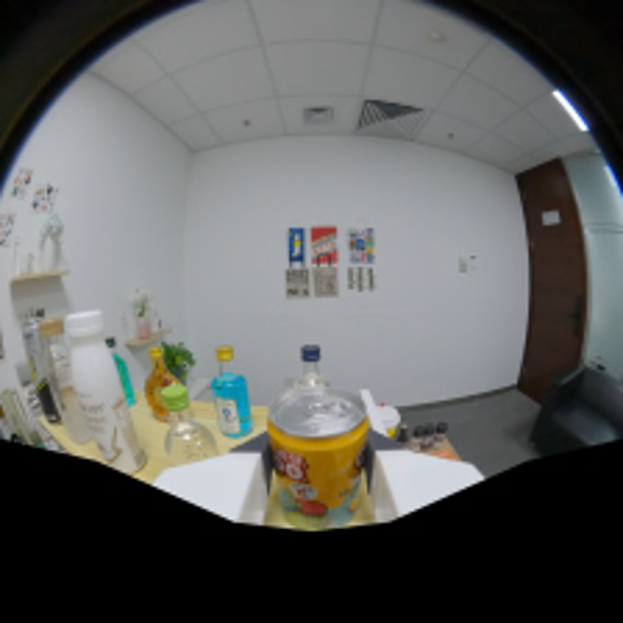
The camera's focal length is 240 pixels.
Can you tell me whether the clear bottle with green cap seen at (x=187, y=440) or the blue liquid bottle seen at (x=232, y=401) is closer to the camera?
clear bottle with green cap
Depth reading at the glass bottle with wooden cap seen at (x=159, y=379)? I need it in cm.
23.2
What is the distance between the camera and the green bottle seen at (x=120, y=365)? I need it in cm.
25.1
